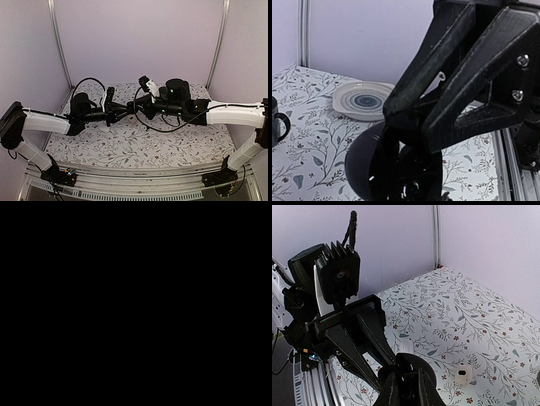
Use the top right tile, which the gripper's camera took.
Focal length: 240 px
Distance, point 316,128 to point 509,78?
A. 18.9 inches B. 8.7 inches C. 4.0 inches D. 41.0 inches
A
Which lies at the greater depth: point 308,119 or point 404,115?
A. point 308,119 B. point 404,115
A
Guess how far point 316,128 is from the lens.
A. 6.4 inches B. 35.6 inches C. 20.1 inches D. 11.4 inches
C
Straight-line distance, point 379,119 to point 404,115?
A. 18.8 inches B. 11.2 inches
A
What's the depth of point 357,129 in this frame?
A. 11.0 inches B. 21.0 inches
B
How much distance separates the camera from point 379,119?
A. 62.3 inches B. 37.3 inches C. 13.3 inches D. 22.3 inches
D
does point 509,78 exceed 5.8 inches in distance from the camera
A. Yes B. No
B
